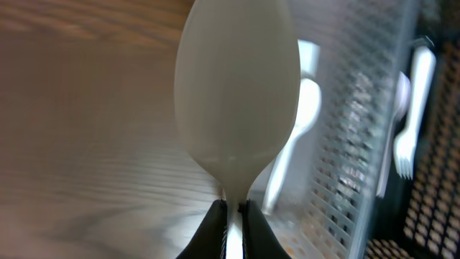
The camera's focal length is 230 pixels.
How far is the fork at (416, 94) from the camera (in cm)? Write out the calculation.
Physical size ~ 16.2 cm
Edges: (400, 176), (426, 47)
Size in pixels = sqrt((426 - 400)**2 + (176 - 47)**2) = 132 px
Depth = focal length * physical size / size in pixels = 230 * 16.2 / 132 = 28.2 cm
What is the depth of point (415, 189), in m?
0.290
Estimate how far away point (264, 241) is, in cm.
6.1
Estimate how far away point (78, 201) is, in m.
0.260
